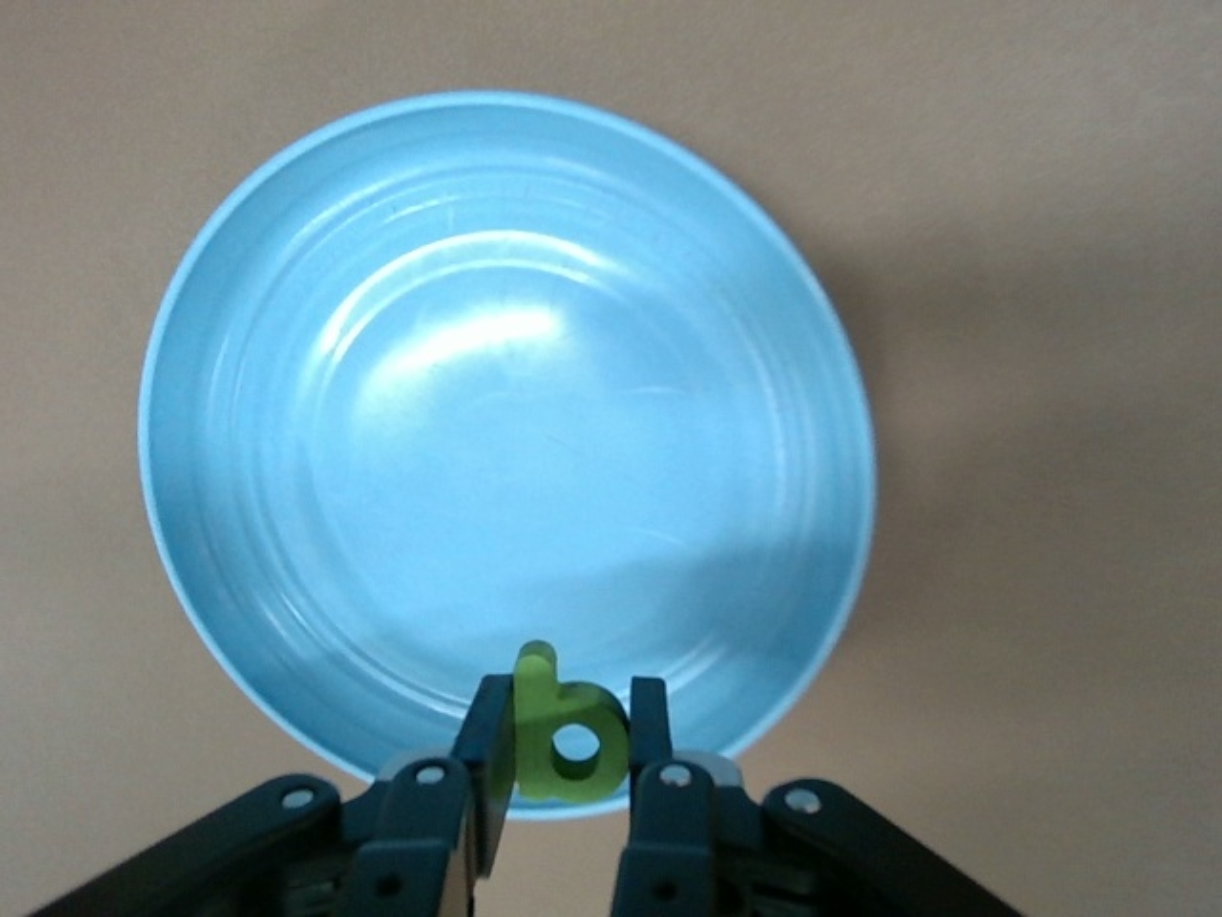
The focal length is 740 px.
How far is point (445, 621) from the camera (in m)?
0.230
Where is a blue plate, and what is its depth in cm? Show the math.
Position in the image: (499, 381)
Edge pixels: (142, 452), (866, 406)
Apparent span = √((866 − 142)² + (452 − 406)²) = 725 px
True span ≈ 19.4 cm
Depth = focal length × true span ÷ apparent span = 740 × 19.4 ÷ 725 = 19.8 cm
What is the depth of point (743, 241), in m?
0.178
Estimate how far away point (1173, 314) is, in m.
0.191
